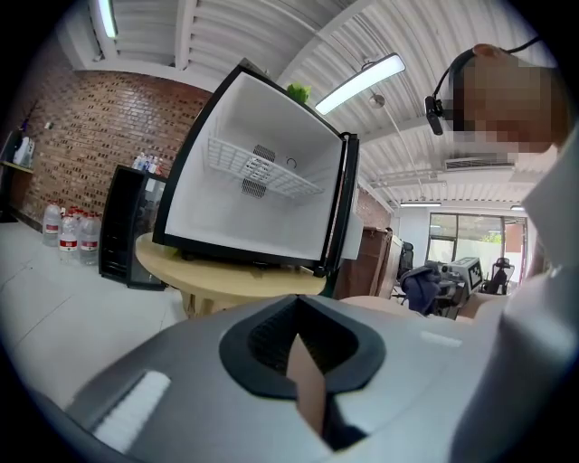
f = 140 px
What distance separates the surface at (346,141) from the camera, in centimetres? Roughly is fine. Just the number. 41
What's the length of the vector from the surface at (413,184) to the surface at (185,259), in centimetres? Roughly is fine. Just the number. 401
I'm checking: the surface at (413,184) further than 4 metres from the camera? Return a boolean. false
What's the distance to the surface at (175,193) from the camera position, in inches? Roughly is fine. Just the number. 7
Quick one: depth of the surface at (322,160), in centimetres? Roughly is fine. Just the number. 47
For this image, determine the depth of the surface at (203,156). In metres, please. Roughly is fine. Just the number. 0.28
